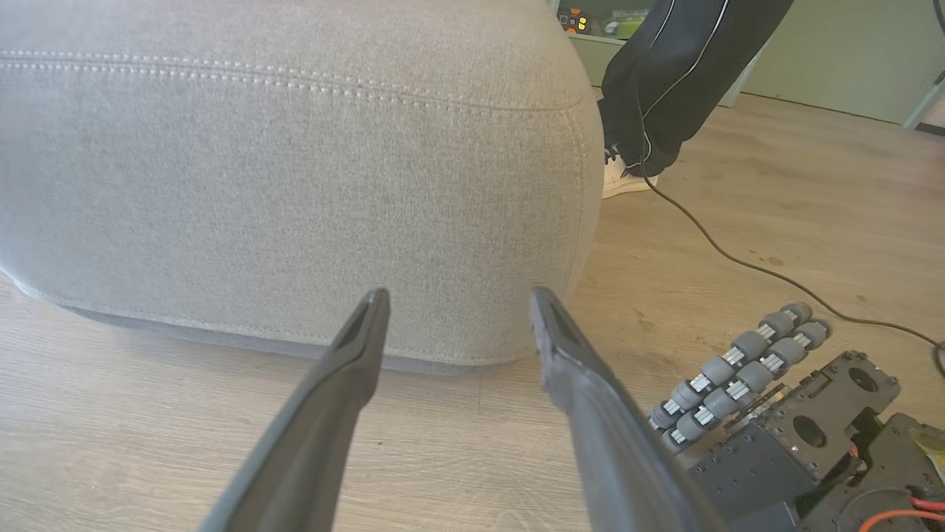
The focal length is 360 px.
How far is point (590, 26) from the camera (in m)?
1.40
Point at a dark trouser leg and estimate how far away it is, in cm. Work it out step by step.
Location: (681, 80)
Edges: (637, 29), (723, 95)
Apparent span = sqrt((723 - 637)^2 + (95 - 29)^2) = 108 px
Real span ≈ 20.4 cm
Depth = focal length * real span / apparent span = 360 * 20.4 / 108 = 68.0 cm
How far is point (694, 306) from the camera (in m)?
0.60
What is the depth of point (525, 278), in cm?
26.9
